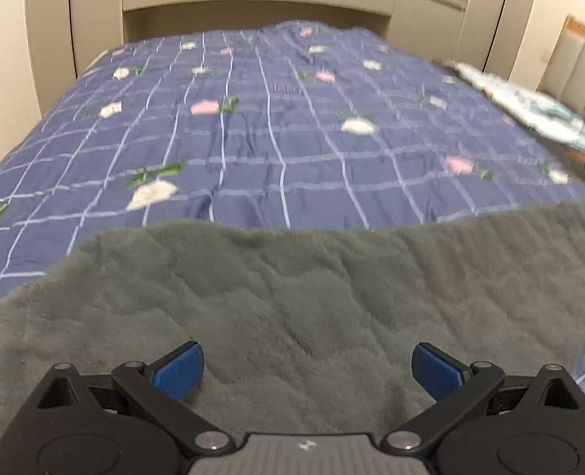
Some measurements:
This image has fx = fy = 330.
<question>Who's closer to the camera, the grey fleece pants at (305, 295) or the point at (406, 20)?</question>
<answer>The grey fleece pants at (305, 295).</answer>
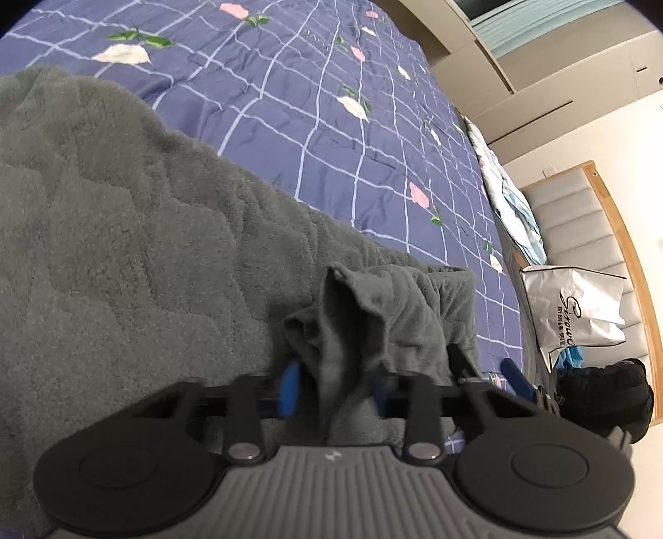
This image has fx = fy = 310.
<question>Who's closer to the camera, the point at (456, 515) or the white shopping bag at (576, 307)?</question>
<answer>The point at (456, 515).</answer>
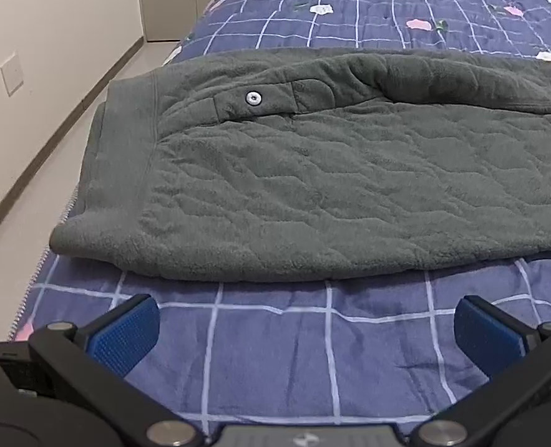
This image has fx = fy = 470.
<question>Who's closer to the camera, the point at (151, 258) or the snap button at (254, 96)?</question>
<answer>The point at (151, 258).</answer>
